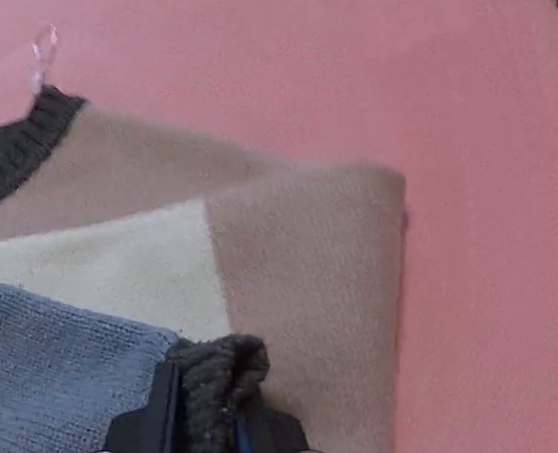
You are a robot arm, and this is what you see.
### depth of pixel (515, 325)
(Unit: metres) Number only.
0.158

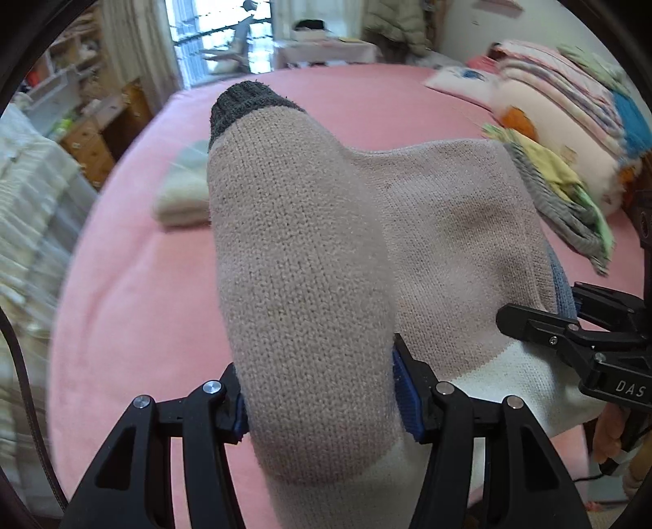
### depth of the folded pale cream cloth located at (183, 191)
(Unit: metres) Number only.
0.406

